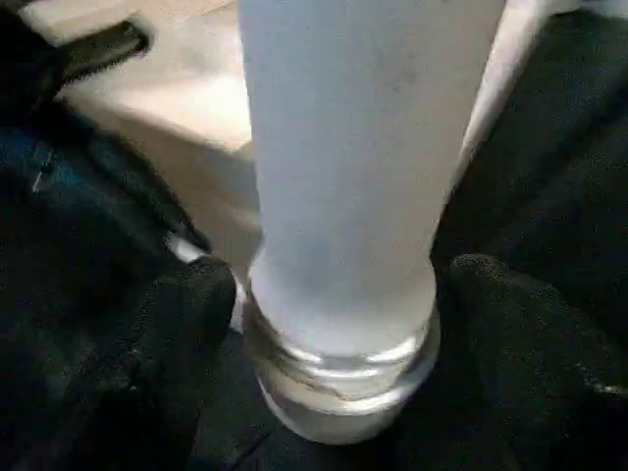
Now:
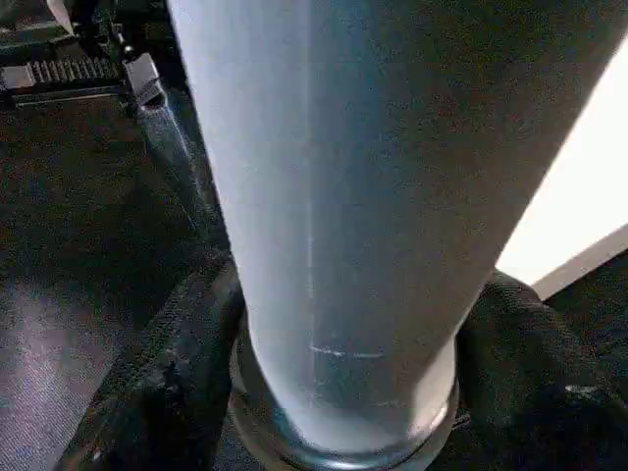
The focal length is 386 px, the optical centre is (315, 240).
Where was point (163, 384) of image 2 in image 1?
on the gripper
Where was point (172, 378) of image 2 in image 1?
on the gripper
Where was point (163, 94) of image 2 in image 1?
out of view
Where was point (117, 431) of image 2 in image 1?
on the gripper
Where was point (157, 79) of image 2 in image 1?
out of view
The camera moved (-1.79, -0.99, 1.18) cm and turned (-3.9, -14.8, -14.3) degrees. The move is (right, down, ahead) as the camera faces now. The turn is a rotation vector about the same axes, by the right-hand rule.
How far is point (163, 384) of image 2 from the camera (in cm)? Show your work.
Same point in image 1: it moves with the camera, so can't triangulate
Depth by eye ~ 6.2 cm
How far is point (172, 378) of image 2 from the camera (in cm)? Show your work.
Same point in image 1: it moves with the camera, so can't triangulate
Depth by eye ~ 6.4 cm
